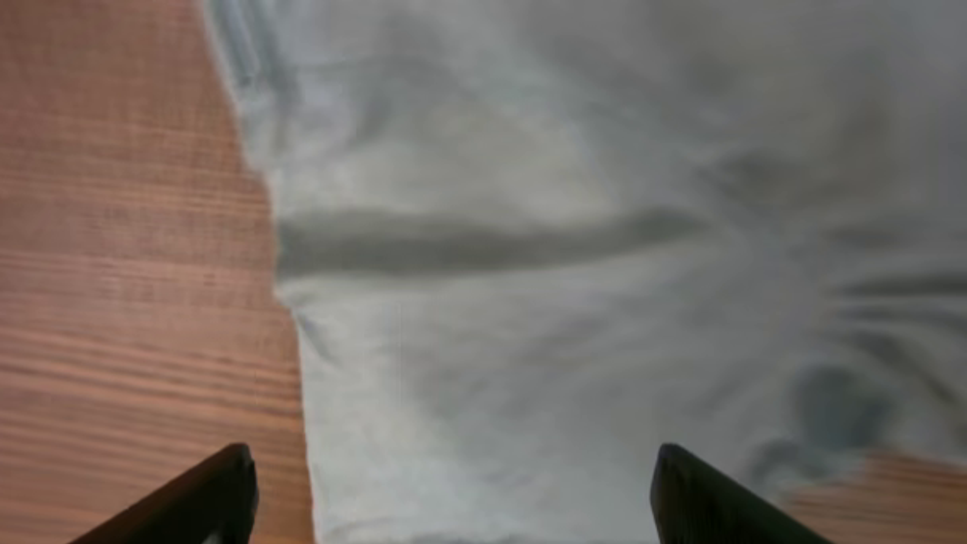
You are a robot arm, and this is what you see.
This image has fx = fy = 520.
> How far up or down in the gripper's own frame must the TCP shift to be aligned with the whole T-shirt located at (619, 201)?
1.3 inches up
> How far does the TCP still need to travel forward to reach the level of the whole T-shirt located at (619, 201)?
~2.4 inches
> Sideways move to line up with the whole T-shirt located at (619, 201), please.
1.7 inches right
